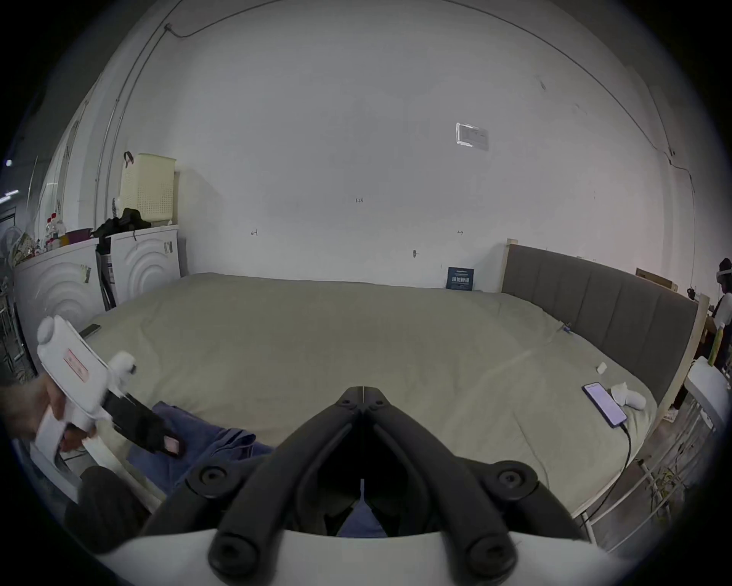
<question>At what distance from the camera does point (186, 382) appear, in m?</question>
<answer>0.329 m</answer>
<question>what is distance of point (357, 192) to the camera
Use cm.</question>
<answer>114.7 cm</answer>
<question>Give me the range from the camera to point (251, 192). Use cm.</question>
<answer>113.5 cm</answer>
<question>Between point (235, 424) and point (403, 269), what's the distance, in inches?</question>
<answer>45.1 in</answer>
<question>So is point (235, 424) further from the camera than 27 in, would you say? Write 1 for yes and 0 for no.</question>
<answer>0</answer>
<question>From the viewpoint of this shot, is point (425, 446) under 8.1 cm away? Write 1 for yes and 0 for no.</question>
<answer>1</answer>
